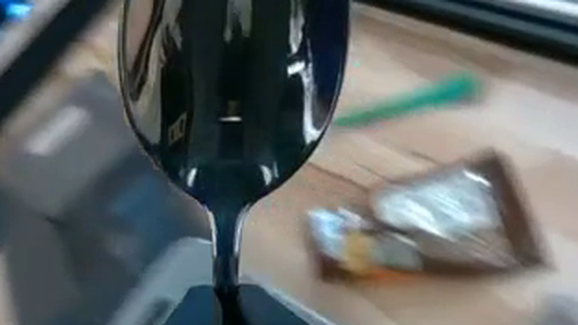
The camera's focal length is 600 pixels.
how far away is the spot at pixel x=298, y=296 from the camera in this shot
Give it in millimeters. ~378 millimeters
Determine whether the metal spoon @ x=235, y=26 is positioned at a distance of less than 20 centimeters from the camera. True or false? true
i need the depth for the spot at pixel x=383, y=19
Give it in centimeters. ~48.5 centimeters
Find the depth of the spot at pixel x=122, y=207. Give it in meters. ~0.493 meters
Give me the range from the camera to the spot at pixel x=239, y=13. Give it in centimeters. ~9.8 centimeters
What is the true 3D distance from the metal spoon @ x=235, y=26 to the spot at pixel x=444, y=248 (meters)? ~0.278 meters
